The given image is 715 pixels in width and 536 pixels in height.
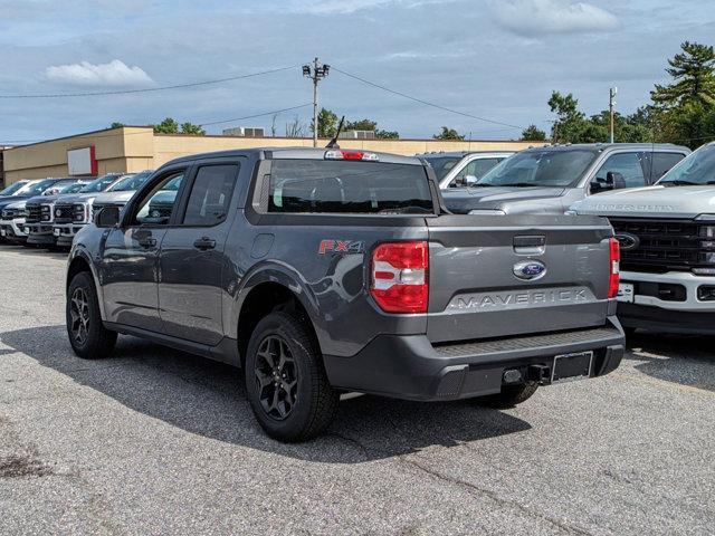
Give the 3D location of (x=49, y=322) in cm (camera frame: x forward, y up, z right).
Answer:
(987, -63, -357)

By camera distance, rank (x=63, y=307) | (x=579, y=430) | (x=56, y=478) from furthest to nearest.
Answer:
1. (x=63, y=307)
2. (x=579, y=430)
3. (x=56, y=478)

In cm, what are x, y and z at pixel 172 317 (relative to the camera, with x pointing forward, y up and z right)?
(643, -38, -140)

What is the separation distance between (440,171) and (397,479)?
9889 mm

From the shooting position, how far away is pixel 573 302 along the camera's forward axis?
5.18 m

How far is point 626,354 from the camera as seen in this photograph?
8.10m

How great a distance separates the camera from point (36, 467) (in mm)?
4855

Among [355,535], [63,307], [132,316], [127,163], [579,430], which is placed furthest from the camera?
[127,163]

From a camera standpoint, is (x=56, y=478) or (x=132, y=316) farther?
(x=132, y=316)

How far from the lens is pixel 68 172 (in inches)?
2525

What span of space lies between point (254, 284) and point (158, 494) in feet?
4.95

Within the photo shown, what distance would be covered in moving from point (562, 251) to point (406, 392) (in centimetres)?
135

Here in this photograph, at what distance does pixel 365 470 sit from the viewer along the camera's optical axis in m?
4.77

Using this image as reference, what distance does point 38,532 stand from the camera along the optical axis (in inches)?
157

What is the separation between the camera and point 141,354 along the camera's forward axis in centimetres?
805

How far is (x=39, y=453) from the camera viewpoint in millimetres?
5086

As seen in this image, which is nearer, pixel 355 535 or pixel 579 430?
pixel 355 535

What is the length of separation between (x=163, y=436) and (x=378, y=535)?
2.02 metres

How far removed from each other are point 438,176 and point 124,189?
8.62 m

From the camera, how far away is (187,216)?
6.40 m

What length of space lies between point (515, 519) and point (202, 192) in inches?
136

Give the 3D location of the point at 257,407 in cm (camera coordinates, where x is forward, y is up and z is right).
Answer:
(542, -89, -64)

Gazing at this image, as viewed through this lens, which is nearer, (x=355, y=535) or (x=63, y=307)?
(x=355, y=535)
